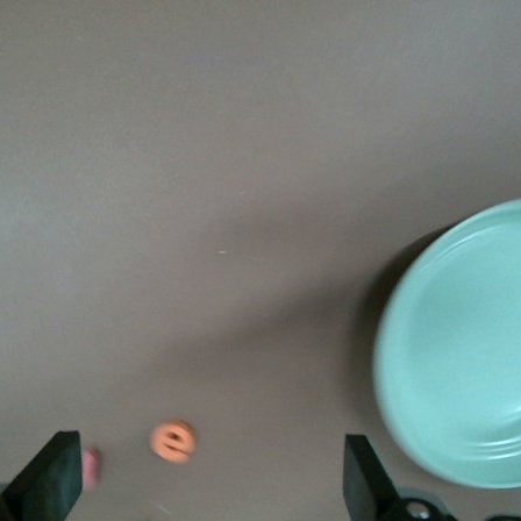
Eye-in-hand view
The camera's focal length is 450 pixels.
Give the pixel coordinates of the round pale mint-green plate. Answer "None" if you can't see it. x=505, y=342
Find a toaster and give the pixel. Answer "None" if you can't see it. None
